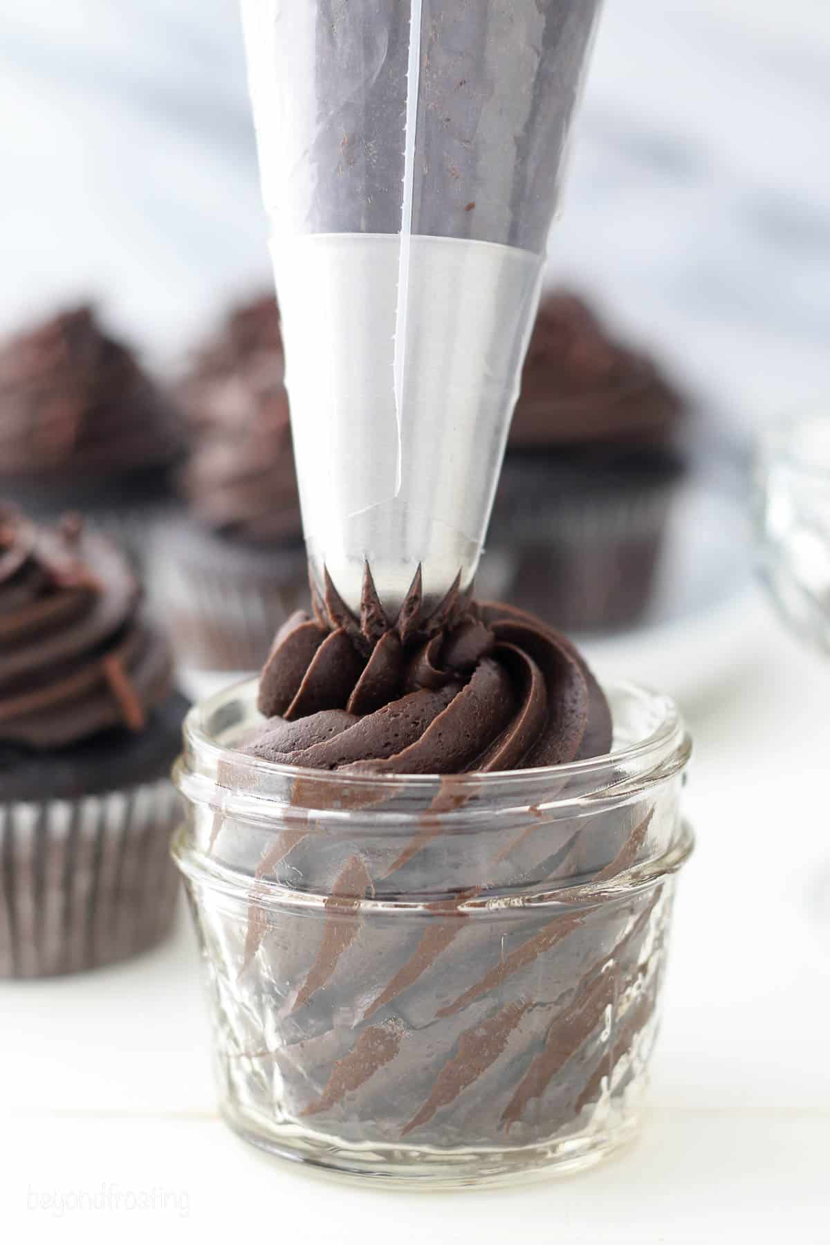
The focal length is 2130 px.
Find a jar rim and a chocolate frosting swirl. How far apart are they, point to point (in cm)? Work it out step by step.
Jar rim: pixel (627, 759), depth ≈ 28.7 cm
Chocolate frosting swirl: pixel (426, 689), depth ≈ 29.4 cm
Difference across the image ≈ 2.9 cm
Depth difference = 29.4 - 28.7 = 0.7 cm
Straight-line distance = √(difference across the image² + depth difference²) = √(2.9² + 0.7²) = 3.0 cm
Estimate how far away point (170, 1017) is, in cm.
36.7
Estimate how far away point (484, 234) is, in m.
0.28
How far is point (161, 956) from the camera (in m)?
0.41
